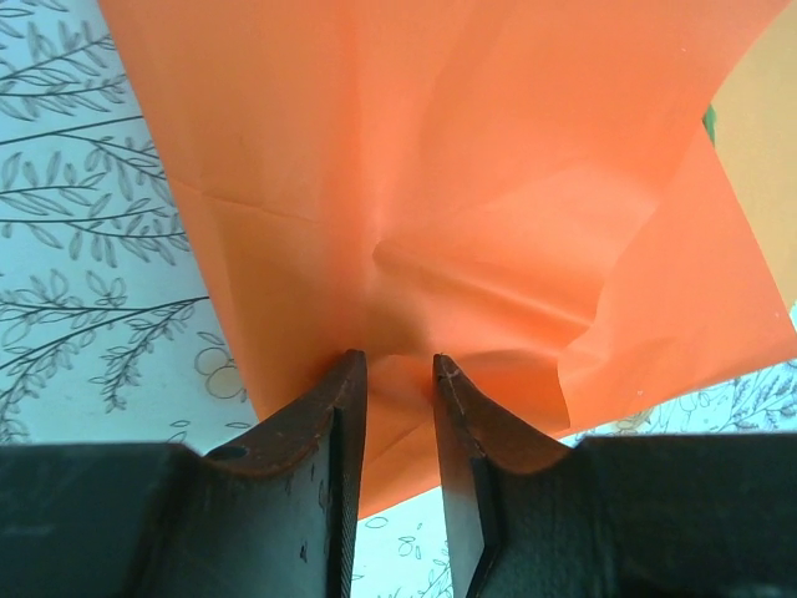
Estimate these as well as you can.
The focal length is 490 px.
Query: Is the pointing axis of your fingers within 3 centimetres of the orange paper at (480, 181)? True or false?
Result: False.
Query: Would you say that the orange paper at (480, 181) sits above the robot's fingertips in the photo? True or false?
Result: True.
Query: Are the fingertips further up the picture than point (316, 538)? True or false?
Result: True.
